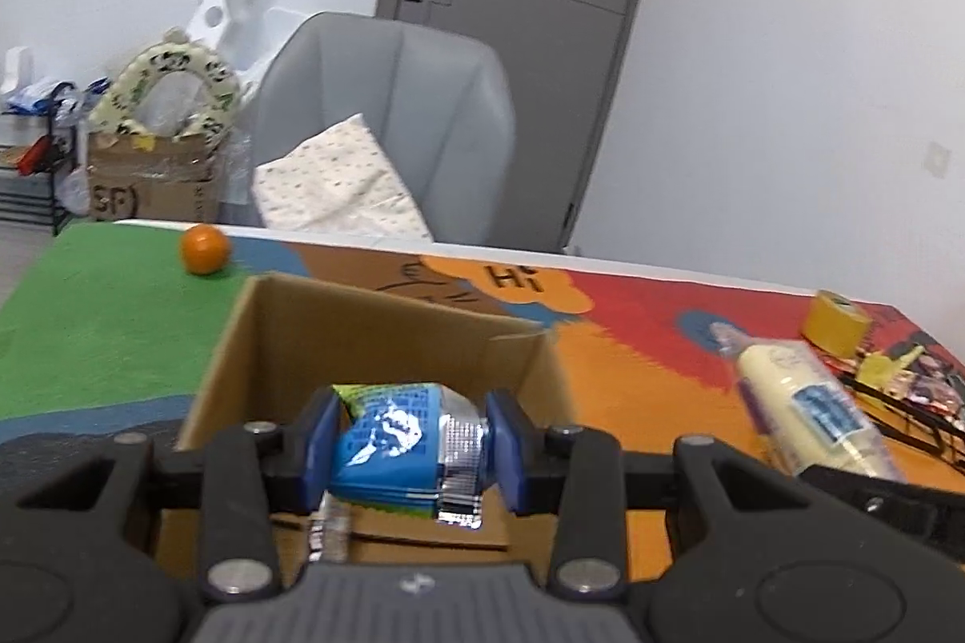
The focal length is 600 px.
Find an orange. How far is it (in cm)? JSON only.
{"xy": [204, 249], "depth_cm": 46.4}
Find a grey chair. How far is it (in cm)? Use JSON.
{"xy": [397, 119], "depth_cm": 110.7}
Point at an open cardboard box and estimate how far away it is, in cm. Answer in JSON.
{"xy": [373, 323], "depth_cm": 30.4}
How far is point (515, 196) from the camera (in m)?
2.19
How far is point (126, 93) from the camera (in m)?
1.47
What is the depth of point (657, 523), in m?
0.32
